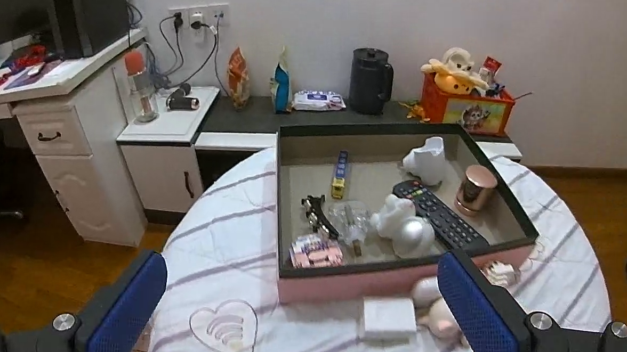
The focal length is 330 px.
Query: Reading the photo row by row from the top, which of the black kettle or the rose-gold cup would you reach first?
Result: the black kettle
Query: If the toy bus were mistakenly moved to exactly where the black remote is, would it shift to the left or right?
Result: right
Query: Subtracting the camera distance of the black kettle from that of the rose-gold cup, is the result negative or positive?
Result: negative
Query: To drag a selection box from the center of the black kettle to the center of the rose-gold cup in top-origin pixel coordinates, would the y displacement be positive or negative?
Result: positive
